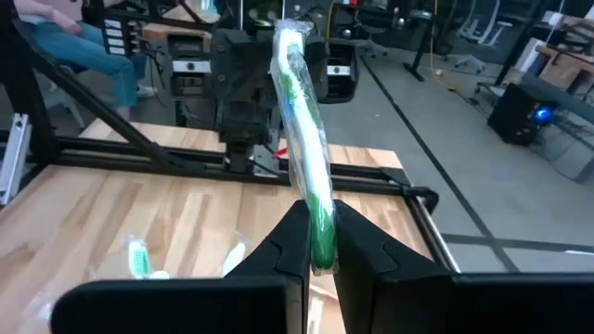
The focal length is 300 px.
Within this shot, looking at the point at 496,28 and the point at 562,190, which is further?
the point at 496,28

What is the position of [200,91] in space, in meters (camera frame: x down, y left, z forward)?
(-0.065, 0.083, 0.268)

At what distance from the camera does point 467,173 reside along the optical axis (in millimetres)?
2391

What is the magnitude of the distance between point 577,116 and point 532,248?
1687 millimetres

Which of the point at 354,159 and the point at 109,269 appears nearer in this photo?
the point at 109,269

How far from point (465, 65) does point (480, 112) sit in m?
1.640

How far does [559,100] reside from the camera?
105.99 inches

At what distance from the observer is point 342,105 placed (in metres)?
3.088

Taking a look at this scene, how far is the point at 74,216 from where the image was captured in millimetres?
489

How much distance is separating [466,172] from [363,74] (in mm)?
2055

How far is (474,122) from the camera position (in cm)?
323.9

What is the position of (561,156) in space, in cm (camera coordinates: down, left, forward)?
(-7.7, -244.2, 273.9)

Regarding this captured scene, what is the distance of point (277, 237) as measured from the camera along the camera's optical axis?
0.077 m

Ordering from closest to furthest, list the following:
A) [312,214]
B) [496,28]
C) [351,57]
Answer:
[312,214] < [351,57] < [496,28]

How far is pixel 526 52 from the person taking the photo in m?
3.562

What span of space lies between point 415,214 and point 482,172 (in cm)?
223.0

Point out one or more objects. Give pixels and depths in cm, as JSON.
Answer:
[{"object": "wrapped green toothbrush", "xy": [303, 139], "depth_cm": 11.2}]

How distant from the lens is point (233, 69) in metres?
0.249
